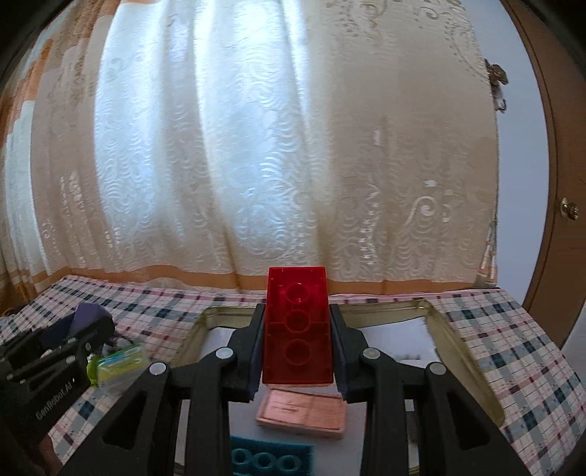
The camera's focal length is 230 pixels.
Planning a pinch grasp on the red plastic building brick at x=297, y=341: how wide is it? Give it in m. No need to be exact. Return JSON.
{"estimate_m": 0.03}

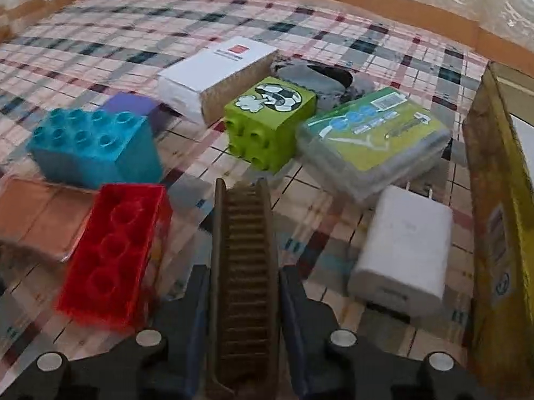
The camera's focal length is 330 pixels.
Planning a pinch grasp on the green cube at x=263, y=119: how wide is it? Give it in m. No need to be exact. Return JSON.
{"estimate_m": 0.04}

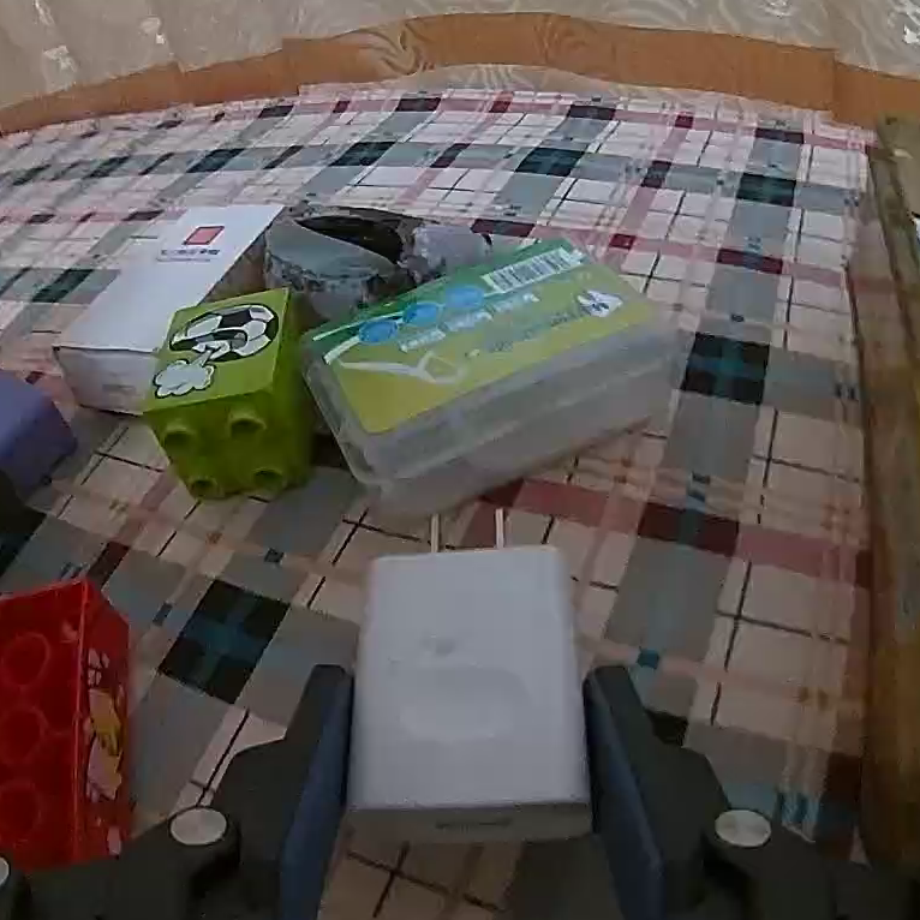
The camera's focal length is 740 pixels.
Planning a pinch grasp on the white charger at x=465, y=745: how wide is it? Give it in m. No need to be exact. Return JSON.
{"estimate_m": 0.03}

